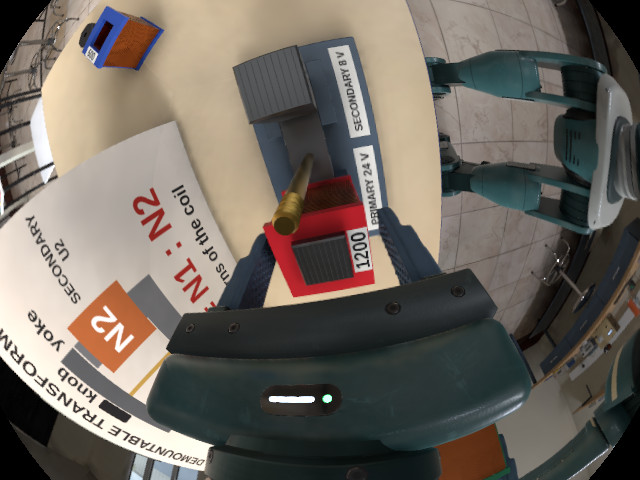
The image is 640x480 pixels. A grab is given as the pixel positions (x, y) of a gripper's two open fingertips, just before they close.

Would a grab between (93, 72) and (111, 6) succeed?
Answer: No

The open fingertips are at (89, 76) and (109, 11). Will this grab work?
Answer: No

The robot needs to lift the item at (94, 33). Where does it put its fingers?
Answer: [[105, 69], [140, 7]]

